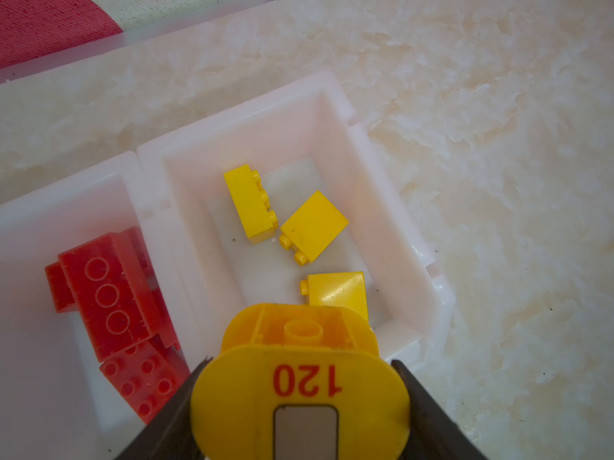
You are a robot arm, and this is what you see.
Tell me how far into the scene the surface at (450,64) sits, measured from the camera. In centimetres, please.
It's 25.5 centimetres away.
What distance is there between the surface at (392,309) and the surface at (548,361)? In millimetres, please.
Approximately 132 millimetres.
